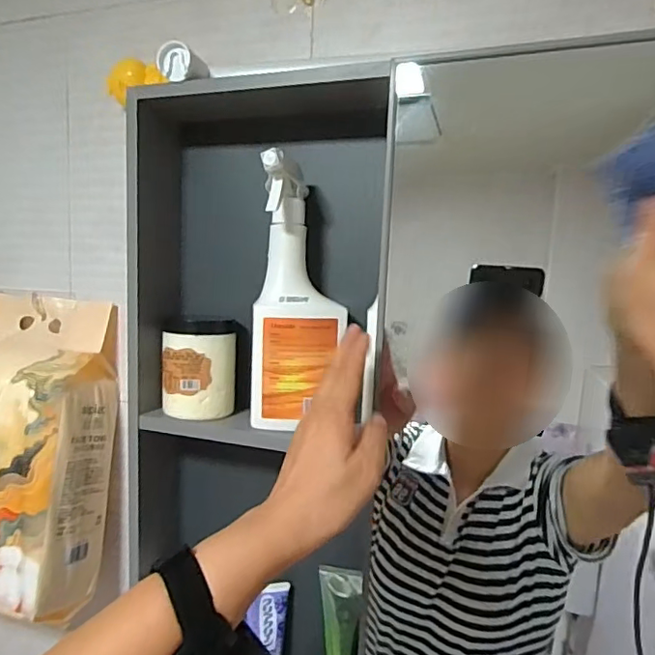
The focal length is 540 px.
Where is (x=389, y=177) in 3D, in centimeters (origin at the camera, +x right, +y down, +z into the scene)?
(4.6, -11.5, 42.6)

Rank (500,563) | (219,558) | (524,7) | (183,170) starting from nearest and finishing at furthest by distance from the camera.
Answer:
(219,558) < (524,7) < (183,170) < (500,563)

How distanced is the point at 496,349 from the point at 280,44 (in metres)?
0.537

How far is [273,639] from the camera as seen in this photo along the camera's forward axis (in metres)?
0.554

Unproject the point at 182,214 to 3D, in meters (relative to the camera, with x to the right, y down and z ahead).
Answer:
(-0.159, -0.121, 0.578)

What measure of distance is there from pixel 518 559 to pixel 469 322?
0.351m

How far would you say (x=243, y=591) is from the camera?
0.296 meters

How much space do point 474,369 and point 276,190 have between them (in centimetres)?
51.5

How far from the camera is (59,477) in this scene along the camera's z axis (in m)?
0.533

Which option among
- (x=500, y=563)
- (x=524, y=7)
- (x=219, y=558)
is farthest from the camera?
(x=500, y=563)

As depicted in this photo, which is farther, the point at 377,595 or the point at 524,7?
the point at 377,595

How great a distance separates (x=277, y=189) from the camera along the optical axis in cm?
47.0

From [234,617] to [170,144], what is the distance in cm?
45.4

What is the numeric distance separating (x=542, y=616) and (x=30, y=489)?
0.722 metres

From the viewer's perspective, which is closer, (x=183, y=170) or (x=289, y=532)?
(x=289, y=532)

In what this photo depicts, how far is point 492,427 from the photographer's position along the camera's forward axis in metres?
0.860

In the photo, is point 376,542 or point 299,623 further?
point 376,542

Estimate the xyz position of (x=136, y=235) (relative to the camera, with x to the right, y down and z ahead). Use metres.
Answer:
(-0.185, -0.089, 0.509)

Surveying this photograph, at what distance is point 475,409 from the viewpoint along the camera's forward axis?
2.851ft

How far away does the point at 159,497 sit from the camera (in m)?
0.600

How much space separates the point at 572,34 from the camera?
19.10 inches

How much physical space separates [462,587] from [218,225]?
0.625 metres

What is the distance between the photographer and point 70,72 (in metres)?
0.609
